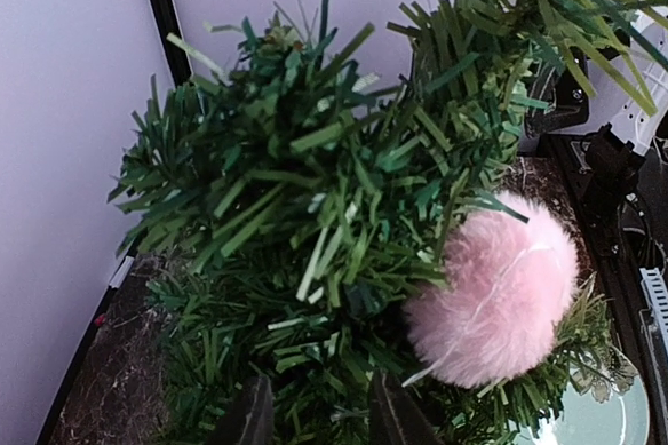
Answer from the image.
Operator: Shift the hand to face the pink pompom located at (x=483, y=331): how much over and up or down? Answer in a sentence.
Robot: Pointing the fingers straight at the pink pompom calls for a shift of 4.3 cm right and 1.3 cm up.
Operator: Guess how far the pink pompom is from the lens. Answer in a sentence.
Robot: Looking through the camera, the pink pompom is about 9.3 cm away.
